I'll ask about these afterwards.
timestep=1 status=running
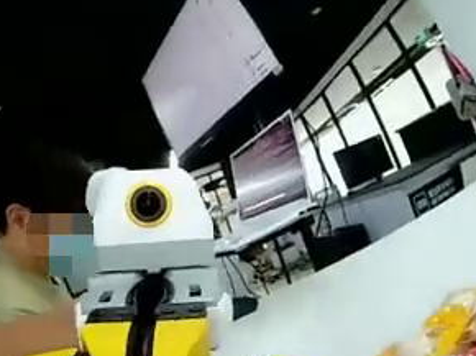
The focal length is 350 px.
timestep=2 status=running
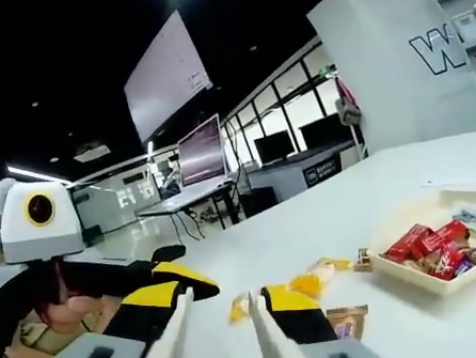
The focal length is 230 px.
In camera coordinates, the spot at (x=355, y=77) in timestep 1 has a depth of 4.45 m.
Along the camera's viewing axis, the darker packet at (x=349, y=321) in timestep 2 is 0.15 m out.
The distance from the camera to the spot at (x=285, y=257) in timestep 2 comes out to 0.37 m.
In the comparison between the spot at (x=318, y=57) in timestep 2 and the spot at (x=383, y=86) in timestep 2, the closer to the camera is the spot at (x=383, y=86) in timestep 2.
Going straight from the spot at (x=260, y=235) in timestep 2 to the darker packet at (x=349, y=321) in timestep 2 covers 0.37 m.
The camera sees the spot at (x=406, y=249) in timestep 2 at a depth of 0.20 m.
